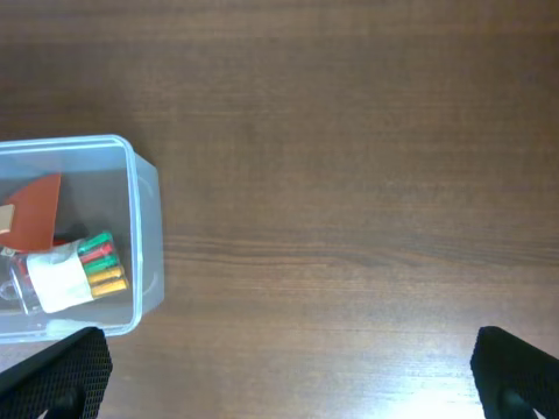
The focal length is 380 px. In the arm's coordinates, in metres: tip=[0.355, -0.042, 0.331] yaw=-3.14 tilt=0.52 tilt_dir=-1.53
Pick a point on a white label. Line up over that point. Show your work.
White label: at (54, 267)
Where the gripper would land: (292, 264)
Offset right in the picture ≈ -0.250 m
Offset up in the picture ≈ -0.004 m
Picture right, in the arm's axes = (cos(yaw), sin(yaw)) = (cos(-3.14), sin(-3.14)) = (-1.000, -0.002)
Picture up, in the arm's axes = (-sin(yaw), cos(yaw)) = (0.002, -1.000)
Move = offset right × picture right + offset up × picture up = -0.250 × (-1.000, -0.002) + (-0.004) × (0.002, -1.000) = (0.250, 0.005) m
Goal = tip + move = (0.355, -0.042) + (0.250, 0.005) = (0.605, -0.037) m
Distance to move = √(0.250² + 0.005²) = 0.250 m
Lined up before the move (within 0.02 m)? 0.250 ≥ 0.02, so no
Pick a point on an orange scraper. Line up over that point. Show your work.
Orange scraper: at (18, 225)
Where the gripper would land: (292, 264)
Offset right in the picture ≈ -0.307 m
Offset up in the picture ≈ 0.041 m
Picture right, in the arm's axes = (cos(yaw), sin(yaw)) = (cos(-3.14), sin(-3.14)) = (-1.000, -0.002)
Picture up, in the arm's axes = (-sin(yaw), cos(yaw)) = (0.002, -1.000)
Move = offset right × picture right + offset up × picture up = -0.307 × (-1.000, -0.002) + 0.041 × (0.002, -1.000) = (0.307, -0.040) m
Goal = tip + move = (0.355, -0.042) + (0.307, -0.040) = (0.662, -0.082) m
Distance to move = √(0.307² + (-0.040)²) = 0.310 m
Lined up before the move (within 0.02 m)? 0.310 ≥ 0.02, so no
